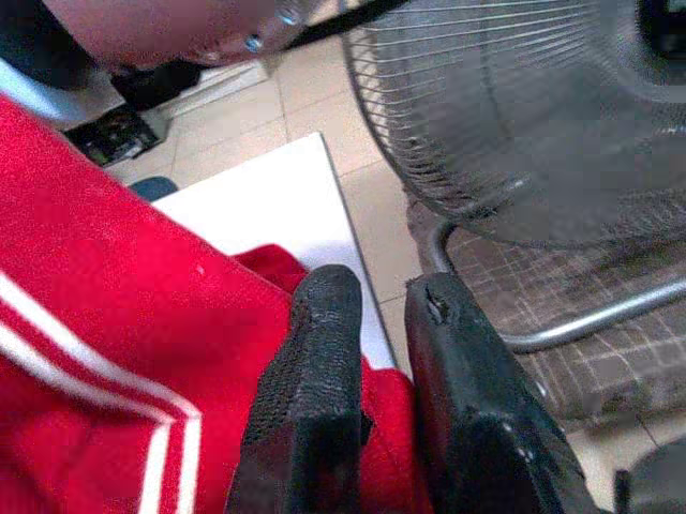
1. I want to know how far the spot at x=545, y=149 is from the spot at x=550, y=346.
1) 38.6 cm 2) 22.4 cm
2
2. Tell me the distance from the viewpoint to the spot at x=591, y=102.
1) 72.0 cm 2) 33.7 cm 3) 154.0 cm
2
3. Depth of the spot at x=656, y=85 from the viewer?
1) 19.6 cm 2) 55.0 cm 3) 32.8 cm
3
